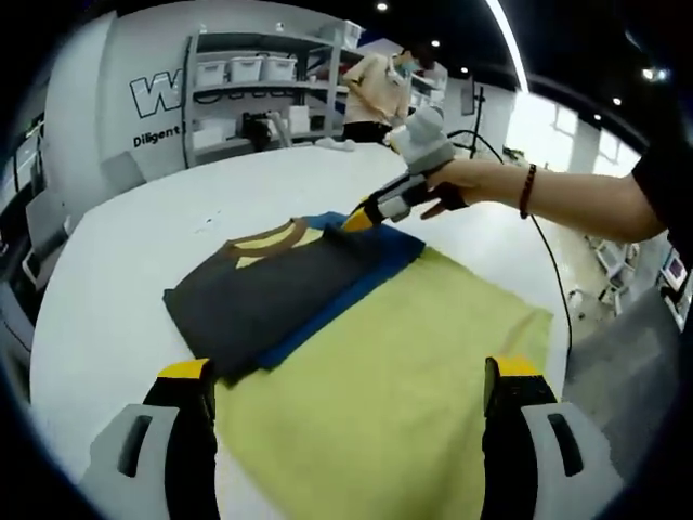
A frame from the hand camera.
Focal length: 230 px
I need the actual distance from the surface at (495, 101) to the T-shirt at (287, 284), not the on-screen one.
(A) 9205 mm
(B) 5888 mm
B
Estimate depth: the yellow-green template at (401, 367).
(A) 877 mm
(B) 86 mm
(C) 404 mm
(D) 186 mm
D
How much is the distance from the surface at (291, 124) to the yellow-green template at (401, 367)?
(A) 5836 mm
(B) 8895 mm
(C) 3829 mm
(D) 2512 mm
D
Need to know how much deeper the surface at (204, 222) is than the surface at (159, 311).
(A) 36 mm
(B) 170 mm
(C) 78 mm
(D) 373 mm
B
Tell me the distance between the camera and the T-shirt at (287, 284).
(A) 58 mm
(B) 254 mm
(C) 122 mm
B
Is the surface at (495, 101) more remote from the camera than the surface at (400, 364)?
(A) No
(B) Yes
B
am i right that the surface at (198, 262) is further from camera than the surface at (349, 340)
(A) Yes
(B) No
A
